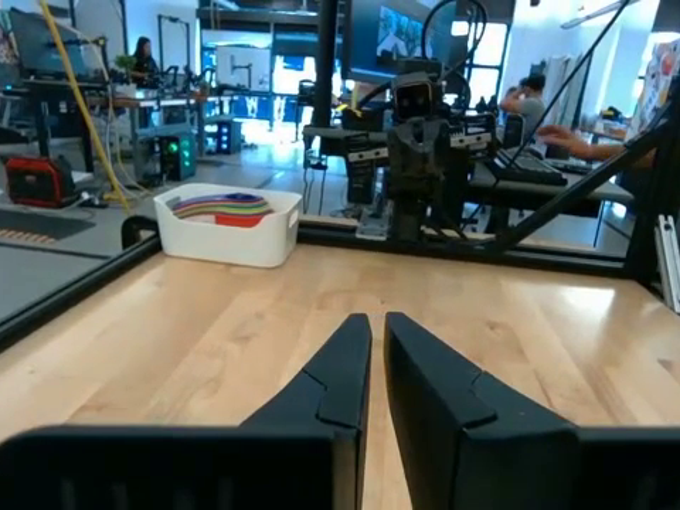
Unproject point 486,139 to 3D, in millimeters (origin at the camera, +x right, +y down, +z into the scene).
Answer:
(176, -138, 552)

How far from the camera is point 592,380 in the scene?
0.436 m

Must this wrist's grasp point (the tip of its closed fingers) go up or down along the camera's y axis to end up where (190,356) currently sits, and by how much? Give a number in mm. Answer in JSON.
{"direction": "down", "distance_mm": 75}

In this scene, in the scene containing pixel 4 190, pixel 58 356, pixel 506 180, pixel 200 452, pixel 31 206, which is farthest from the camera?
pixel 4 190

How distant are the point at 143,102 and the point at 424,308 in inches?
186.52

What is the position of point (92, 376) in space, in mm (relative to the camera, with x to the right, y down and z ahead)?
(-212, 104, 387)

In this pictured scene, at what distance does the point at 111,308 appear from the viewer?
0.505 m

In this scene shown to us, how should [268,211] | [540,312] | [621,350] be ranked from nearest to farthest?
[621,350]
[540,312]
[268,211]

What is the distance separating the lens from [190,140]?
4.928 m

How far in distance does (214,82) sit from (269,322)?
5017 mm

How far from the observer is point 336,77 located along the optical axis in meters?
1.128

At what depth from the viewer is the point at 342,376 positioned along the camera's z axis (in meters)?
0.073

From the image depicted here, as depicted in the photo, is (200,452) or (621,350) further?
(621,350)

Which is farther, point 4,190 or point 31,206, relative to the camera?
point 4,190

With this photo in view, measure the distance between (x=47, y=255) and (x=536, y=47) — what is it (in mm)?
4297

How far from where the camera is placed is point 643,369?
18.21 inches

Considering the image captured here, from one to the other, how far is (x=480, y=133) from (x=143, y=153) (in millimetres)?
4760

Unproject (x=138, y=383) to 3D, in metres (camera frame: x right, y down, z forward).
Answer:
(-0.171, 0.108, 0.384)

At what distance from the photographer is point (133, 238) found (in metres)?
0.703

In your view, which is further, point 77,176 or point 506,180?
point 77,176

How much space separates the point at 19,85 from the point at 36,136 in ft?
1.530

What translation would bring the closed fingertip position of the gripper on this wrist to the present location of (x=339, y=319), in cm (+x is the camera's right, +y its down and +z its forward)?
(-1.0, 5.3, 41.0)

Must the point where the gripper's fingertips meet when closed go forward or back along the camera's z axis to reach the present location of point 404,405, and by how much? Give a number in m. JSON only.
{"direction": "back", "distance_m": 0.023}

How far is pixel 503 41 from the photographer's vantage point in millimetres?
4280

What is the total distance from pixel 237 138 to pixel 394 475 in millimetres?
5137

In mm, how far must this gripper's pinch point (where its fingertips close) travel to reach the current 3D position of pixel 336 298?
465

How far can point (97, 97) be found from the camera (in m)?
4.079
